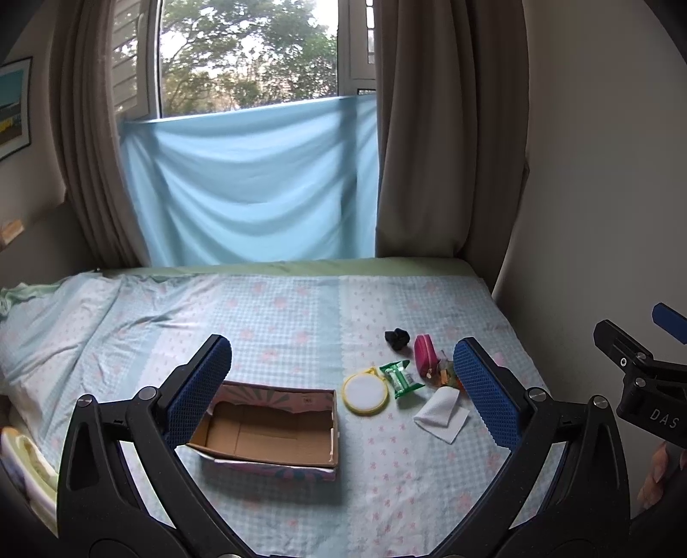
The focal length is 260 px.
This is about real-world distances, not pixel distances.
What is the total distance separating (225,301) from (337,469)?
2.119 ft

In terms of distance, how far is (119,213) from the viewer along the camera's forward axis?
853 mm

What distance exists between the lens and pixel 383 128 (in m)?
0.816

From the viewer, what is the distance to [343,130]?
975 mm

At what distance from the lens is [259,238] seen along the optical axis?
3.978 feet

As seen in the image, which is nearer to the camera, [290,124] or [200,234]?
[290,124]

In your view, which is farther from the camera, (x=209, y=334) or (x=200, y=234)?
(x=200, y=234)

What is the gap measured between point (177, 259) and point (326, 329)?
101.9 centimetres

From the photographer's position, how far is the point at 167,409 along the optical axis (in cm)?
6.2

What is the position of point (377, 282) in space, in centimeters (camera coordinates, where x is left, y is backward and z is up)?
(-11.7, -91.5, -6.1)

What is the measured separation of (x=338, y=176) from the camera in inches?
42.50

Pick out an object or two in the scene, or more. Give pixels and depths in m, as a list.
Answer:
- cardboard box (266,429): 0.487 m

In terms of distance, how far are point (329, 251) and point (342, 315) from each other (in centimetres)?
54.0

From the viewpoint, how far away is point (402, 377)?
0.562 meters

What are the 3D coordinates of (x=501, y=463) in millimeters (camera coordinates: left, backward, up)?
(-343, -373, -434)

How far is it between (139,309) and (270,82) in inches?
41.02

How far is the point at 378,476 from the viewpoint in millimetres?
403

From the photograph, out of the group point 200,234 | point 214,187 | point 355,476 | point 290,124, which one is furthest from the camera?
point 200,234
